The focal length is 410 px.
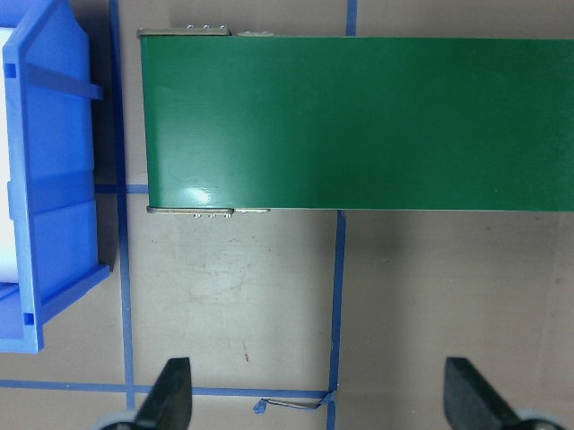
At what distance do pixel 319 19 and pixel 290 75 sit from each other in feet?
0.321

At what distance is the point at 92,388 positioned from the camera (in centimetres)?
48.9

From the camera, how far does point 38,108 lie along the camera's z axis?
13.10 inches

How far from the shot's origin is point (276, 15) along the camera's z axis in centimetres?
41.9

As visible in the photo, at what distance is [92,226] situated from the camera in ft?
1.445

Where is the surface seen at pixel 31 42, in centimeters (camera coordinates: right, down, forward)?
(-19.3, -12.8, 30.8)

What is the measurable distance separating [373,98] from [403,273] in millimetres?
201

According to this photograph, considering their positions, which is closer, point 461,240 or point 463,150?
point 463,150

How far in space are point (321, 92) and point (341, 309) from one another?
24.1cm

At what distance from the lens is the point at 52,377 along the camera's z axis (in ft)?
1.601

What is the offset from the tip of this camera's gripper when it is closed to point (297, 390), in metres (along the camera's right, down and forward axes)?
(-0.004, 0.148, 0.326)

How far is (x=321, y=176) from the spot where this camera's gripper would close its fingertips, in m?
0.237

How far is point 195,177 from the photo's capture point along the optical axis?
379 mm

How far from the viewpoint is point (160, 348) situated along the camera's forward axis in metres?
0.480

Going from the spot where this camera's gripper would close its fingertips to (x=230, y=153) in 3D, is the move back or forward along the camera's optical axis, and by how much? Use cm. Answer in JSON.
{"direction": "forward", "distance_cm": 21.6}

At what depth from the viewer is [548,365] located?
1.572 ft

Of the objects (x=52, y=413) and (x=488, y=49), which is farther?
(x=52, y=413)

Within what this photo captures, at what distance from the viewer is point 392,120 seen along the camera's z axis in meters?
0.370

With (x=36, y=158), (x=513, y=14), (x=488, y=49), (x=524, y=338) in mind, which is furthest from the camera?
(x=524, y=338)

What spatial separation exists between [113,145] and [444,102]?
0.335m

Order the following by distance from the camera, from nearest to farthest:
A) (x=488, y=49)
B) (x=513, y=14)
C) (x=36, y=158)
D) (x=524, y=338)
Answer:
(x=36, y=158), (x=488, y=49), (x=513, y=14), (x=524, y=338)

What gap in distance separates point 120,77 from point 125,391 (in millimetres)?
357

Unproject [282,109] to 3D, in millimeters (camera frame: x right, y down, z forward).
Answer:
(-8, -93, 370)

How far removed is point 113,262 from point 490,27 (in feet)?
1.544

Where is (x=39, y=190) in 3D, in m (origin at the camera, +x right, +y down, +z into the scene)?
(-0.207, -0.020, 0.341)

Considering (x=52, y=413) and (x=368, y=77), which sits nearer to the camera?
(x=368, y=77)

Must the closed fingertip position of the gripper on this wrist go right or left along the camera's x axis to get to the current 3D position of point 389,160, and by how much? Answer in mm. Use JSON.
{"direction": "right", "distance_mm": 78}
